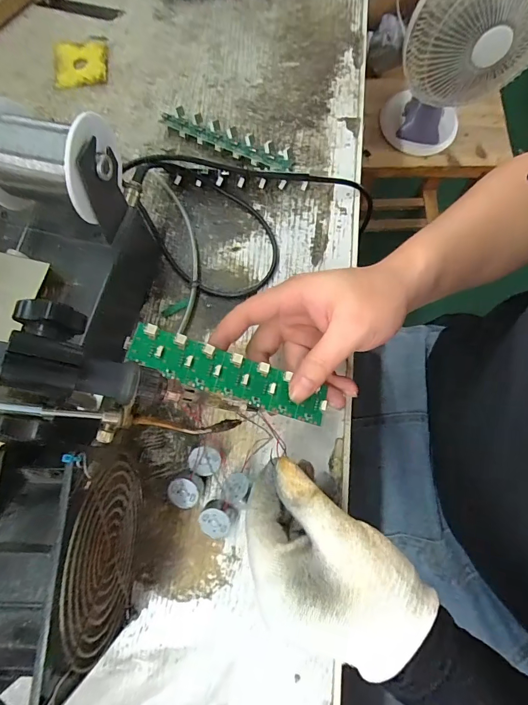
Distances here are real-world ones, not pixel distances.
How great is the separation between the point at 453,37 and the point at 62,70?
50.7 centimetres

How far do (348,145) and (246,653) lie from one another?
0.44 meters

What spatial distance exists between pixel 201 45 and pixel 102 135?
0.27 metres

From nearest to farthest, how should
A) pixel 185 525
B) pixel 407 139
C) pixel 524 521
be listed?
pixel 185 525 < pixel 524 521 < pixel 407 139

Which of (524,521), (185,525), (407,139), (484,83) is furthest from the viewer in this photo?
(407,139)

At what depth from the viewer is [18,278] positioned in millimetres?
247

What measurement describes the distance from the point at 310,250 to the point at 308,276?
9.7cm

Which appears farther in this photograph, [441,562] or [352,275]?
[441,562]

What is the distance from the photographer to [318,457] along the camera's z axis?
306 millimetres

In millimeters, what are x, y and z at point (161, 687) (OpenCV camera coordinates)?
(-70, 229, 263)

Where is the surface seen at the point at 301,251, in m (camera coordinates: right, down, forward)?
(0.035, -0.093, 0.355)

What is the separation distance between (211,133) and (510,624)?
54.5 cm

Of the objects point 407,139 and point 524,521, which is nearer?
point 524,521

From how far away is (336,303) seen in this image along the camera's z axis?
0.26 m

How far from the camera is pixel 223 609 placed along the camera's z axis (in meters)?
0.28

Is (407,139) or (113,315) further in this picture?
(407,139)

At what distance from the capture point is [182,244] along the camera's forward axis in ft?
1.18

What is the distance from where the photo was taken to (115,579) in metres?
0.24

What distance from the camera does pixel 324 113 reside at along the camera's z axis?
0.39m

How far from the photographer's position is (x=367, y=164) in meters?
0.75

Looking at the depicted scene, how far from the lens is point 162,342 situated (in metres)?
0.25

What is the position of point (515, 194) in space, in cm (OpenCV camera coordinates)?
(21.5, -13.5, 33.0)

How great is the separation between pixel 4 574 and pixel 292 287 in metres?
0.22
